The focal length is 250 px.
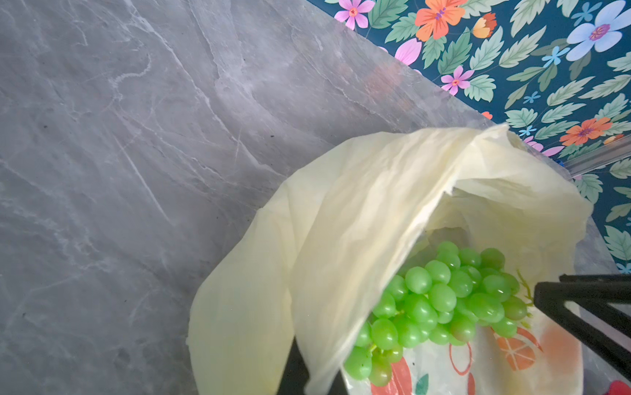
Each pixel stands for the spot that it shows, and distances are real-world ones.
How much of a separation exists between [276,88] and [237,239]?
0.15 m

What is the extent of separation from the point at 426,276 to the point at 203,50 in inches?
10.22

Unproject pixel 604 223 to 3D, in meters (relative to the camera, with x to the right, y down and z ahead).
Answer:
(0.733, 0.061, 0.617)

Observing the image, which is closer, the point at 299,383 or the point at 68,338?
the point at 299,383

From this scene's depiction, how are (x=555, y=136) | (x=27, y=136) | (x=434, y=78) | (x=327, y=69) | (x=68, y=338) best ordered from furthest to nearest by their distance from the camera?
(x=555, y=136) → (x=434, y=78) → (x=327, y=69) → (x=27, y=136) → (x=68, y=338)

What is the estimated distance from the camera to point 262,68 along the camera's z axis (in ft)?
0.82

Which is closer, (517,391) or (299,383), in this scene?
(299,383)

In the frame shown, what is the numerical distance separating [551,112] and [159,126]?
72.6 centimetres

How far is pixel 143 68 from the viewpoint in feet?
0.62

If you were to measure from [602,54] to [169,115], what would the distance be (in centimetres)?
68.1

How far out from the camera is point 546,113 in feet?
1.74

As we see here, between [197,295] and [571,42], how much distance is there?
0.64 meters

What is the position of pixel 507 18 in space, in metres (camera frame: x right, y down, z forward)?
(0.304, -0.266, 0.379)

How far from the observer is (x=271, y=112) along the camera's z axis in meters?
0.23

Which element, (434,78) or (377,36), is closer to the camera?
(377,36)

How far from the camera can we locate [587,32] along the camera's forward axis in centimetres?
39.3

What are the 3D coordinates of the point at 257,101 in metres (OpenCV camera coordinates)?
(-0.054, -0.085, 0.229)

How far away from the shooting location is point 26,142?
14.0 cm

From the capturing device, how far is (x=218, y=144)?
0.19 meters

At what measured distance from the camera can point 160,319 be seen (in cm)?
13.8

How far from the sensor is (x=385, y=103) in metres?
0.34

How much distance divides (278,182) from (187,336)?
11.4 cm

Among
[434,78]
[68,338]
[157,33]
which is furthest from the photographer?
[434,78]
